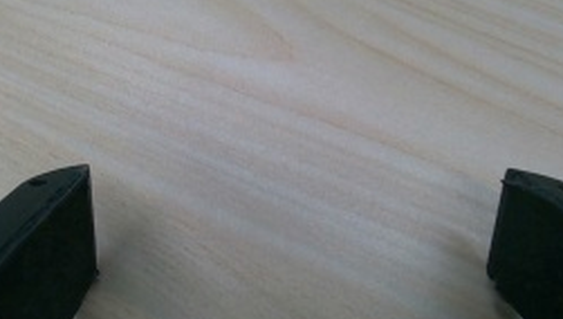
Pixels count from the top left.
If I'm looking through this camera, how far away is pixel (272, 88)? 12.2cm
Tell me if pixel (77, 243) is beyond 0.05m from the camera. Yep
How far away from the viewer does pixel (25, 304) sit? 6.3cm
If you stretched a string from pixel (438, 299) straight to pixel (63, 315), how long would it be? 7.1cm
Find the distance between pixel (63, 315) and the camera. 7.5cm
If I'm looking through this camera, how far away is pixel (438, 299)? 10.0cm
